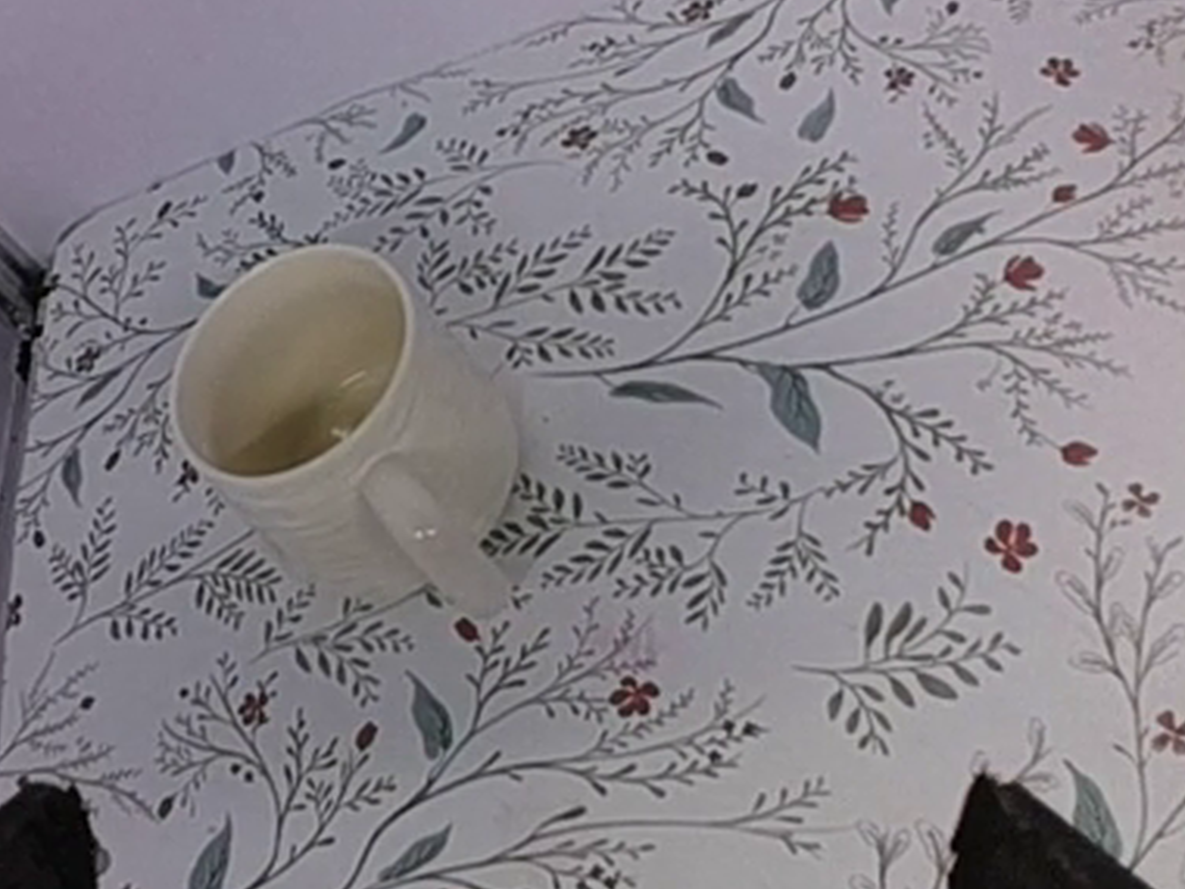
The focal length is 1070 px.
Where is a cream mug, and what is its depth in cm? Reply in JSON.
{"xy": [335, 463], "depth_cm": 30.3}
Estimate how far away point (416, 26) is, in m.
0.511
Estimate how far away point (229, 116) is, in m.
0.534
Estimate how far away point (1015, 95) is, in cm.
40.1
